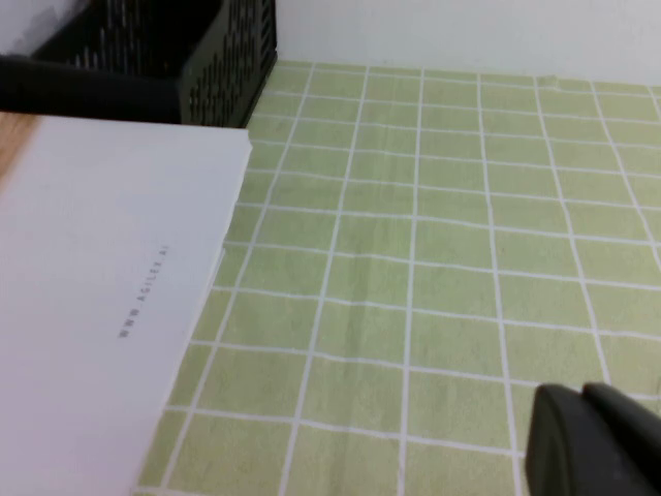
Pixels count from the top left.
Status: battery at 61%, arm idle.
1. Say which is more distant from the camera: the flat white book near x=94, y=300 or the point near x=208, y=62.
The more distant is the point near x=208, y=62.
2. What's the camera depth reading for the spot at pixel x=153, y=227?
The camera is 26.4 centimetres from the spot at pixel x=153, y=227.
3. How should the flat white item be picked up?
Slide it gently to an edge of the surface, then grip it lightly so it doesn't bend or crease.
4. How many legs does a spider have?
A spider has eight legs.
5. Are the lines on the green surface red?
No, they're white.
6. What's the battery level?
The battery is at 61%.
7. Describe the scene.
A green surface with a white grid pattern fills most of the view, with a plain pale area behind it. On the left lies a flat white item with small printed text, and a black container sits behind it. A dark, blurry part of what is probably the gripper shows at the bottom right.
